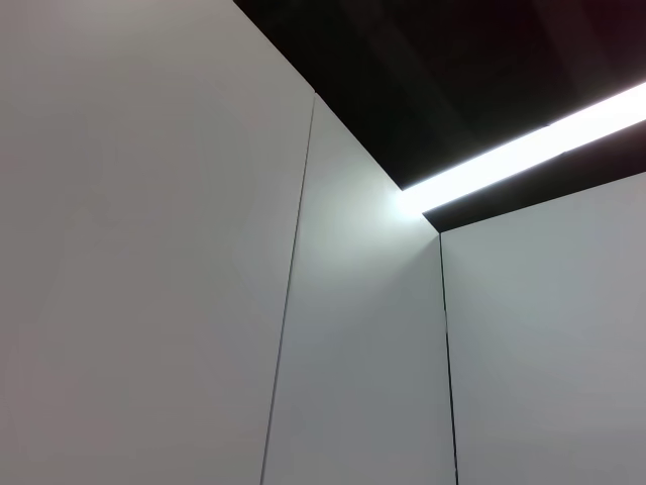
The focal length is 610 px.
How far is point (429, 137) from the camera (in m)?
3.26
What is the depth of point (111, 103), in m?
0.55
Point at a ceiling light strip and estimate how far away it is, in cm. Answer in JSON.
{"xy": [525, 152], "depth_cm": 278.0}
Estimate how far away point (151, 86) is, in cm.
59.8
